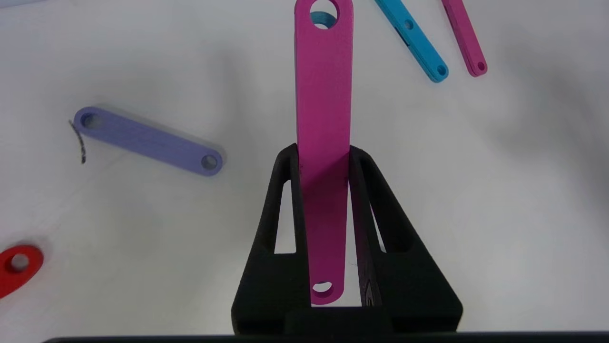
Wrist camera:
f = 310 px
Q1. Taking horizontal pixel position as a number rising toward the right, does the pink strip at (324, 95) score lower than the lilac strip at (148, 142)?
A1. no

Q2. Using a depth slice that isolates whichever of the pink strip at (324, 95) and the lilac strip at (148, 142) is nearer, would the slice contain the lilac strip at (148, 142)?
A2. no

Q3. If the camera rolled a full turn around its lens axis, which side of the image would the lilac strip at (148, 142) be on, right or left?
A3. left

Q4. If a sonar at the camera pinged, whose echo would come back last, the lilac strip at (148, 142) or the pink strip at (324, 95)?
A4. the lilac strip

